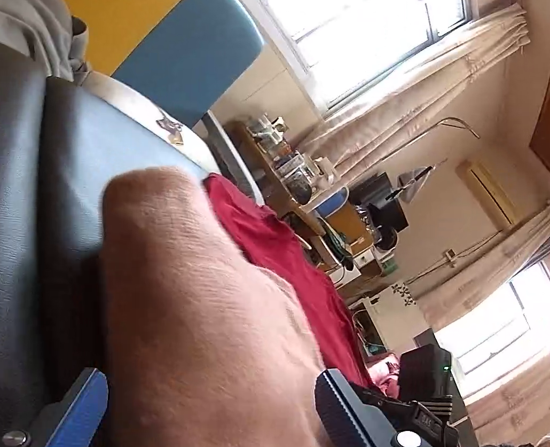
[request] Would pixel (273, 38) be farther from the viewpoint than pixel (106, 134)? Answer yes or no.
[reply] yes
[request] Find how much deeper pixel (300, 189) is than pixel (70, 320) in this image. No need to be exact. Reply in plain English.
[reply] About 1.3 m.
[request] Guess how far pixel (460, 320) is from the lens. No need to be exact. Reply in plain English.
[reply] I'd say 2.7 m.
